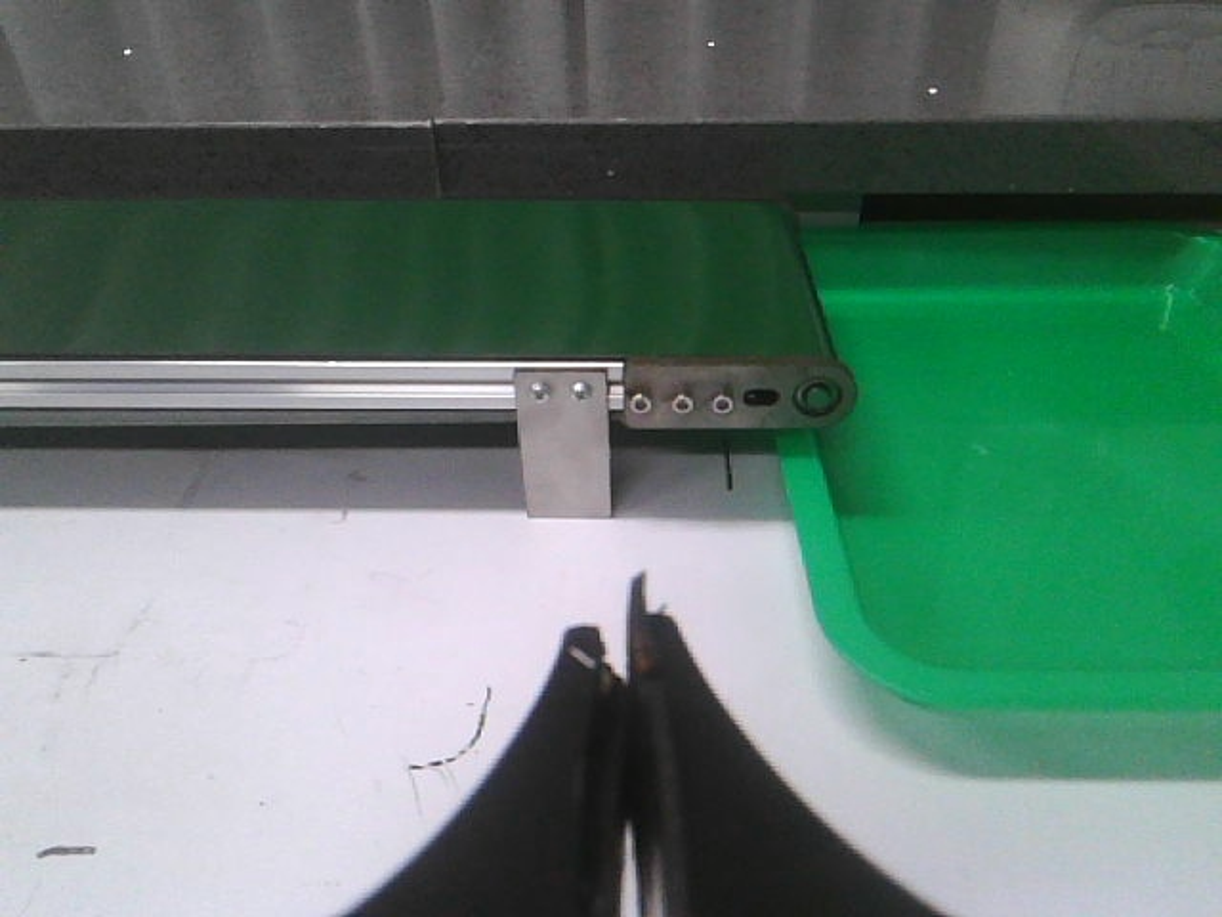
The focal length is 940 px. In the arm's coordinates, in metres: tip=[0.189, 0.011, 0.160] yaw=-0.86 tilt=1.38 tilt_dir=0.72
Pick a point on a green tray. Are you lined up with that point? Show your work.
Green tray: at (1012, 507)
Where the gripper would land, going straight down: below the image
Gap right in the image: about 0.147 m
Gap up in the image: about 0.215 m
Image right, in the arm's axes = (cos(yaw), sin(yaw)) = (cos(-0.86), sin(-0.86)) = (0.652, -0.758)
Image up, in the arm's axes = (-sin(yaw), cos(yaw)) = (0.758, 0.652)
Move = gap right * image right + gap up * image up = 0.147 * (0.652, -0.758) + 0.215 * (0.758, 0.652) = (0.259, 0.029) m
New position = tip + move = (0.189, 0.011) + (0.259, 0.029) = (0.448, 0.040) m
Distance to move = sqrt(0.259^2 + 0.029^2) = 0.261 m
Lined up (within 0.02 m)? 0.261 >= 0.02, so no
